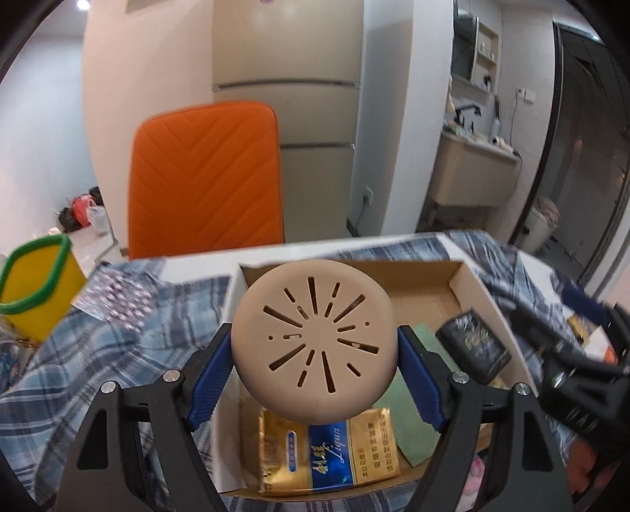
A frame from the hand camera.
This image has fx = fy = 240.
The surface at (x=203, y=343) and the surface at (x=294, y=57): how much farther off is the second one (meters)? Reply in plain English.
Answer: The surface at (x=294, y=57) is 0.392 m farther back.
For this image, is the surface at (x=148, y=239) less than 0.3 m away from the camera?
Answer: no
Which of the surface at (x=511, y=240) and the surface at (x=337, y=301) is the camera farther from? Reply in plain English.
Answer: The more distant is the surface at (x=511, y=240).
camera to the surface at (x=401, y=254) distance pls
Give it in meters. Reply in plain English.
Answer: The camera is 0.313 m from the surface at (x=401, y=254).
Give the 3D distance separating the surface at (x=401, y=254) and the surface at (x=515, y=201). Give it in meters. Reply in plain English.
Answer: Around 1.819 m, point to point.
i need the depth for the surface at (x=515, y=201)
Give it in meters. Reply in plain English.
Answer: Depth: 1.334 m.
